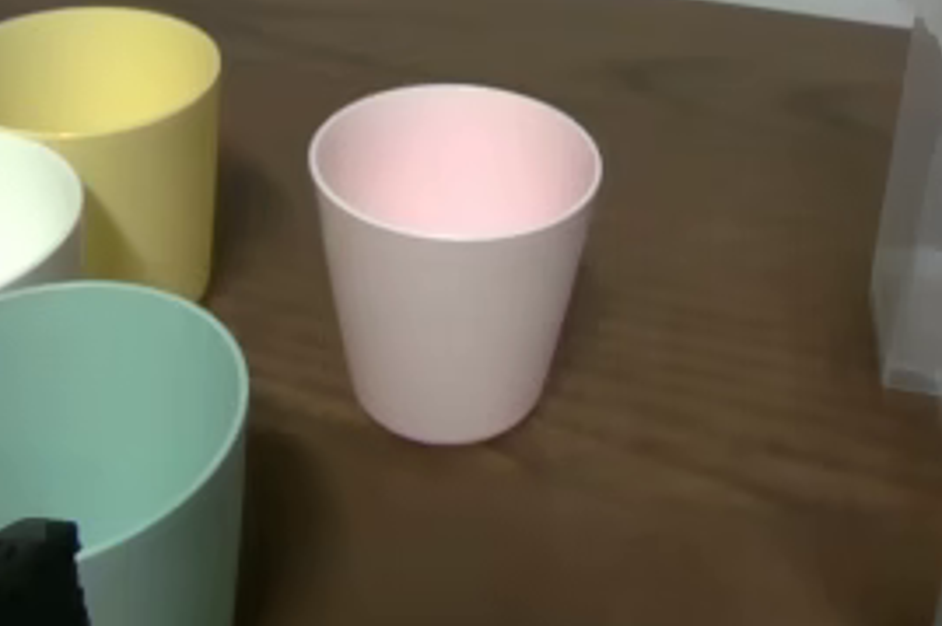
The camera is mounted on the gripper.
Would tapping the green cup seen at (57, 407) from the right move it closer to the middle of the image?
No.

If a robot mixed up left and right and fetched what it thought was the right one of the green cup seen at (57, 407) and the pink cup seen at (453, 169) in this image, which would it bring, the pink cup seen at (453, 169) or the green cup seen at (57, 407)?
The green cup.

